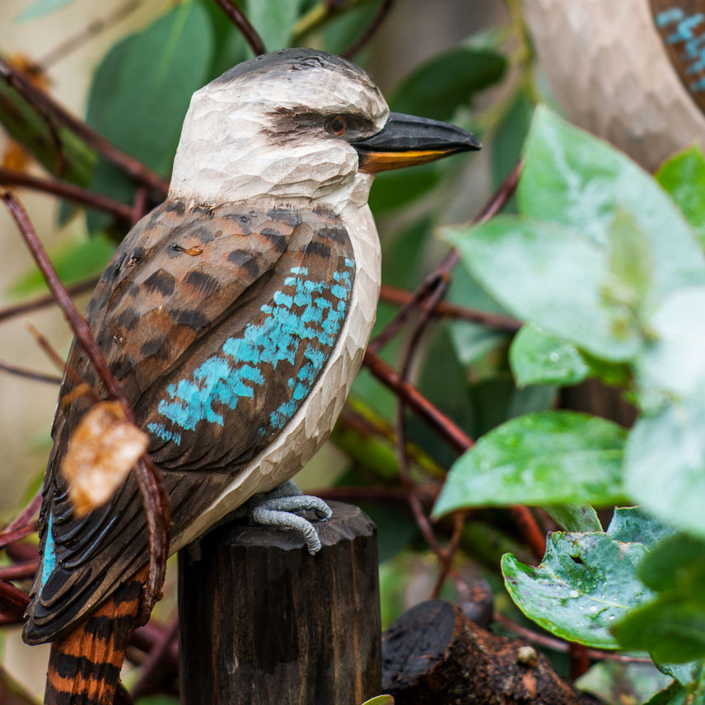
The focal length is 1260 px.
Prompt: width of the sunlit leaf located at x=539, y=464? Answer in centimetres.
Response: 3.5 cm

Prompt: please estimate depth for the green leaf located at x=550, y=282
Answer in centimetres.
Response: 46.7 cm

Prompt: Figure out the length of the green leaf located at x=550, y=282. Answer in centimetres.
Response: 8.4 cm

